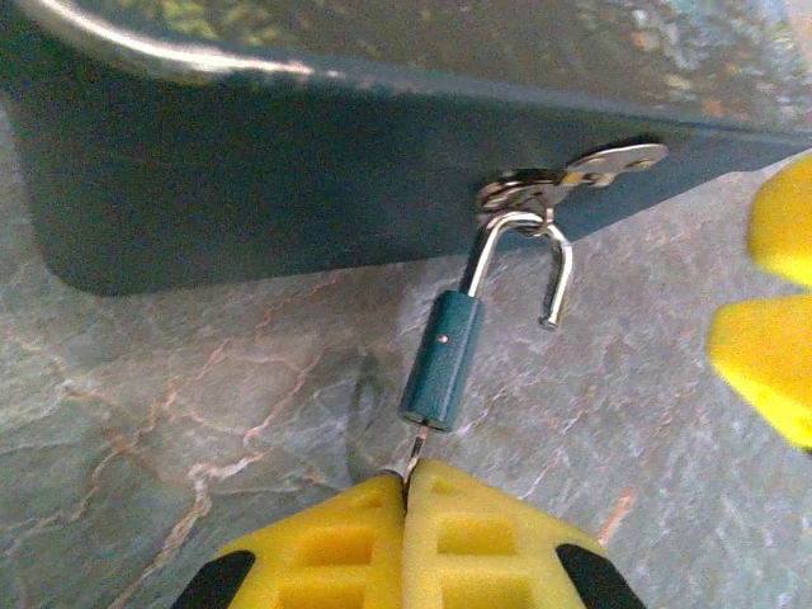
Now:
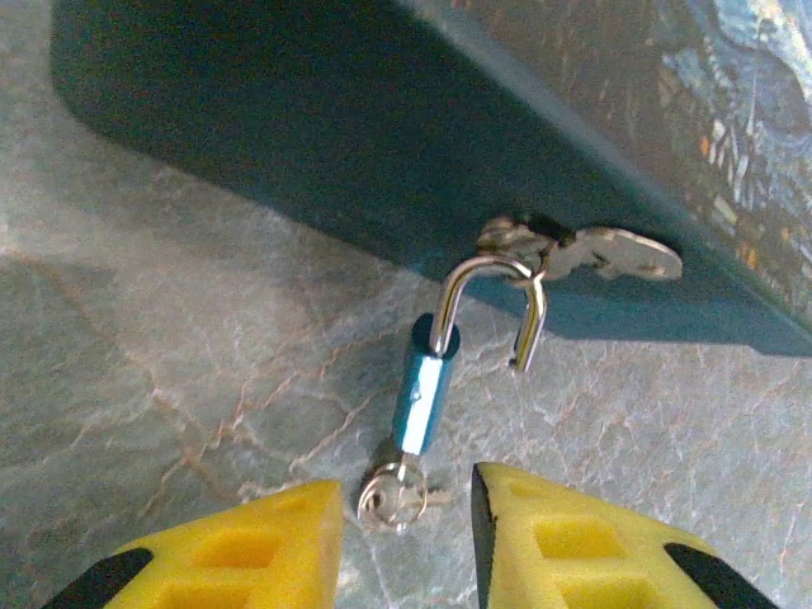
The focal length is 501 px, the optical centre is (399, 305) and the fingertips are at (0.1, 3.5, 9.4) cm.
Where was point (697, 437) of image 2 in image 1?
[712, 343]
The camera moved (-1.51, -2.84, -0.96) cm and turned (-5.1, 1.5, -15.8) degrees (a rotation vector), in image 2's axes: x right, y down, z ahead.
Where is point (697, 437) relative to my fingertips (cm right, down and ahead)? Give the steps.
In image 1: (712, 343)
Lens distortion: small
Without the rotation = (712, 343) rotated by (5.1, -1.5, 15.8) degrees = (676, 378)
Parallax in y = 378 - 437 = -59 px
Pixels from centre = 378 - 305 = 73 px
Depth = (focal length · move down - pixels from centre · move ahead) / parallax = (501 · (-2.84) - 73 · (-0.96)) / (-59) = (-1422.84 - (-70.08)) / (-59) = -1352.76 / (-59) = 22.9 cm
Right of the camera ≈ 13.8 cm
Down from the camera ≈ 6.1 cm
From the fingertips = (right, down, depth) - fingertips = (13.8, 6.1, 22.9) - (0.1, 3.5, 9.4) = (13.7, 2.6, 13.5) cm
Would closing now pinch that exact spot? no
